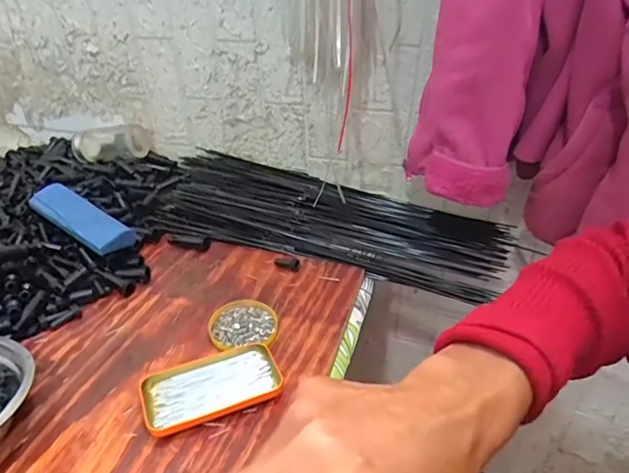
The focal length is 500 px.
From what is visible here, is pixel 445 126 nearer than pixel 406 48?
Yes

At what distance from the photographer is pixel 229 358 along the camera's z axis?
58.4cm

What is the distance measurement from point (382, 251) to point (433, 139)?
192mm

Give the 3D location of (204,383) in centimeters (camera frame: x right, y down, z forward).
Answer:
(-12.2, 16.4, 56.1)

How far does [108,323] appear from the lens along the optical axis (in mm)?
650

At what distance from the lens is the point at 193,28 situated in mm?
871

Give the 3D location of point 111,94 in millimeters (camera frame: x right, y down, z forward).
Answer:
(-401, -280, 993)

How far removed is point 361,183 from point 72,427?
1.987 ft

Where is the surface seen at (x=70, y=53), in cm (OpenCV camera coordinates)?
(-47.2, -35.4, 97.2)

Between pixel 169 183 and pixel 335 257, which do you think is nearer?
pixel 335 257

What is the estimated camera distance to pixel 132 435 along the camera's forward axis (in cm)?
50.8

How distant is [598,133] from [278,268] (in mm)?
451

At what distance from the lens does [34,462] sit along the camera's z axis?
0.488m

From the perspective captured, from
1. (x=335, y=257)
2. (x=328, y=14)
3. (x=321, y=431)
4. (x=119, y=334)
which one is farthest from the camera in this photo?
(x=335, y=257)

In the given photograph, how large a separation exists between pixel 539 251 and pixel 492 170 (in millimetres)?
303

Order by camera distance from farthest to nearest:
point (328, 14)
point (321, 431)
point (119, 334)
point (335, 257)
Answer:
1. point (335, 257)
2. point (328, 14)
3. point (119, 334)
4. point (321, 431)

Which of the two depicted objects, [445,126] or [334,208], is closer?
[445,126]

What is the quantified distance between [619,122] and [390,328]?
0.689 m

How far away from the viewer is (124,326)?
0.642 metres

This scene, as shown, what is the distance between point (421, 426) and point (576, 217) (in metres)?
0.554

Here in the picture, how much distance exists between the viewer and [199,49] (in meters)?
0.888

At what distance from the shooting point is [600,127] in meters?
0.582

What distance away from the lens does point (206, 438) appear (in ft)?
1.645
